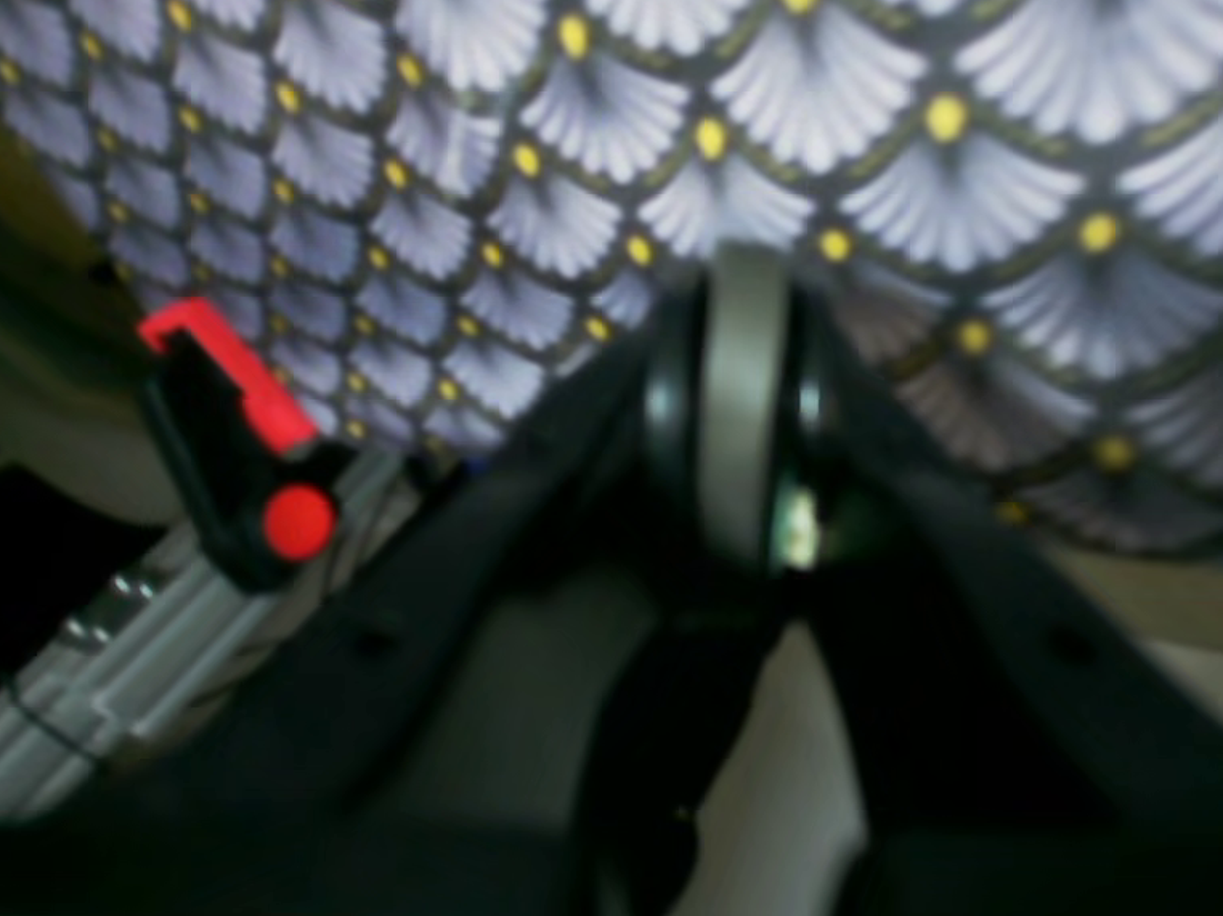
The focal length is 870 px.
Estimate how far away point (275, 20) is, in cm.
16.5
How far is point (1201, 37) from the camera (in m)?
0.10
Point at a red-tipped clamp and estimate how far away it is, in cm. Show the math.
Pixel: (233, 425)
Edge pixels: (177, 302), (294, 570)
Size in the image = sqrt((294 - 177)**2 + (570 - 302)**2) = 292 px
Physical size ~ 8.9 cm
Depth = focal length * physical size / size in the image = 870 * 8.9 / 292 = 26.5 cm
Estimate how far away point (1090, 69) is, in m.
0.11
